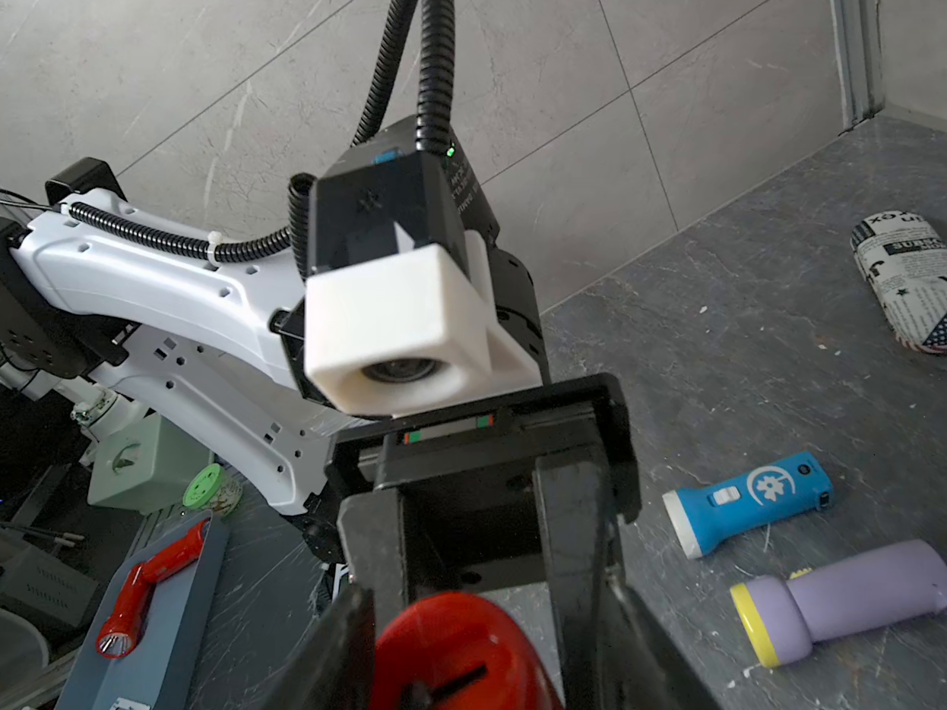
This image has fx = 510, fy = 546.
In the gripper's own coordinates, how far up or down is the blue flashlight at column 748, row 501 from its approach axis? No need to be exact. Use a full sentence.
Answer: The up/down offset of the blue flashlight at column 748, row 501 from the tool axis, in the gripper's own frame, is 0.20 m down.
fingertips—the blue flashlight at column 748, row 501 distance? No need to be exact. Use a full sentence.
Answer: From the fingertips, the distance to the blue flashlight at column 748, row 501 comes to 0.35 m.
